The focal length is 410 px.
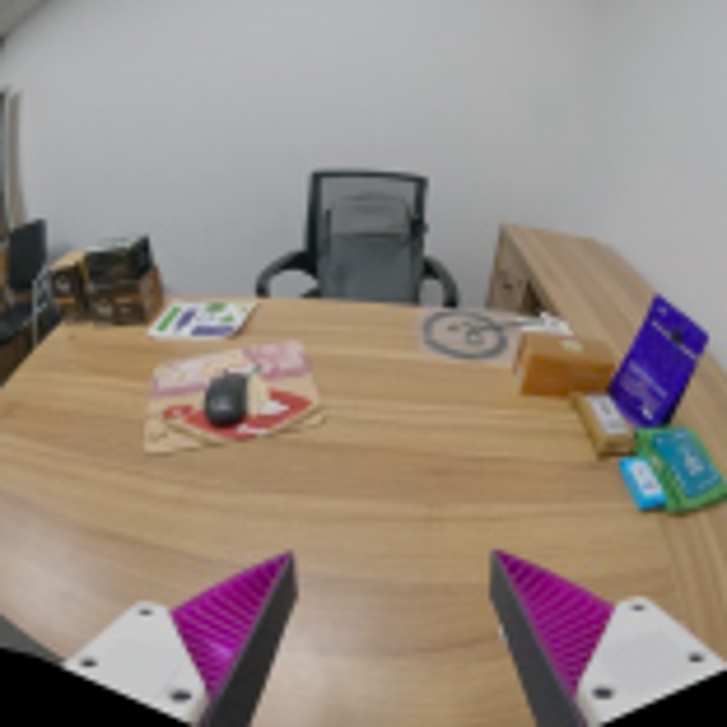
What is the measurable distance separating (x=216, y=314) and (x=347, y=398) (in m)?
0.363

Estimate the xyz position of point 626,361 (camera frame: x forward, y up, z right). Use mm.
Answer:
(567, 13, 427)

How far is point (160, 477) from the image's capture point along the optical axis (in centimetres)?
45.3

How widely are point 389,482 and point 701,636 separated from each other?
445 millimetres

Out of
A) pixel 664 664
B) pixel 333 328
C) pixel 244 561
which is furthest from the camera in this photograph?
pixel 333 328

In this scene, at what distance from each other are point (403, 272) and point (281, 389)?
81.0cm

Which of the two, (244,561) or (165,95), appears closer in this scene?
(244,561)

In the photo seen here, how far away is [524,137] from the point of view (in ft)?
4.866

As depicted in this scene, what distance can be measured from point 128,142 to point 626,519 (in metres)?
2.333

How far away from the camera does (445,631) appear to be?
1.035 ft

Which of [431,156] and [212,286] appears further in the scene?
[212,286]

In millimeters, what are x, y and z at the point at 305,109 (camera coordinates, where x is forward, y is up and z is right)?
(1503, 1107, -272)

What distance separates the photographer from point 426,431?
0.534 meters

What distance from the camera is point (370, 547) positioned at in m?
0.394

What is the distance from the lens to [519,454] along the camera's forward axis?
1.640 ft

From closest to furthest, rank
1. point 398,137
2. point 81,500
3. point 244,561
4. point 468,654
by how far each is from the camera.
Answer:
point 468,654
point 244,561
point 81,500
point 398,137

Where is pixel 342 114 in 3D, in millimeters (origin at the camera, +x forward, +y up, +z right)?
(1512, 1076, -111)

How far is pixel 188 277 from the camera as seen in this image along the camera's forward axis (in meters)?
1.996

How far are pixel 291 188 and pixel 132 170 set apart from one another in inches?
34.51

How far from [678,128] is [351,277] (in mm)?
1228

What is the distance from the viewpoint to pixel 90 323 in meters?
0.759

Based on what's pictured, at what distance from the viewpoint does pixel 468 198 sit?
1.685 m
